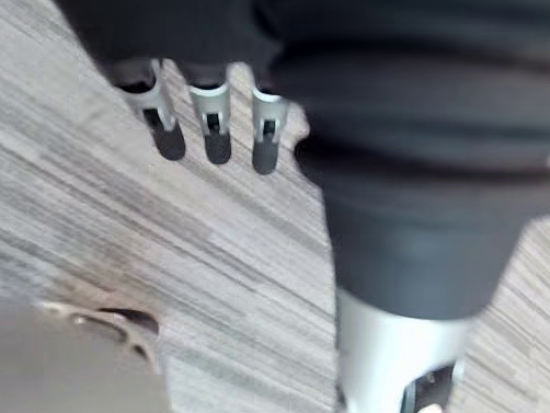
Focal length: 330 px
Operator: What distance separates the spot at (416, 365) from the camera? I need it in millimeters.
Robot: 50 millimeters
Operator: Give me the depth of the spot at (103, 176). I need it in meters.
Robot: 0.575 meters
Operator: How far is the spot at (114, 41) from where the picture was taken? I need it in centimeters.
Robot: 6.5 centimeters
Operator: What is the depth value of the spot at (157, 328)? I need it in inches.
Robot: 21.6 inches
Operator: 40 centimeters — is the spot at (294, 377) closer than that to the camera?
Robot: no
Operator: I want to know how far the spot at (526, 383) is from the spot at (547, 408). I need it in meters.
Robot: 0.100 meters
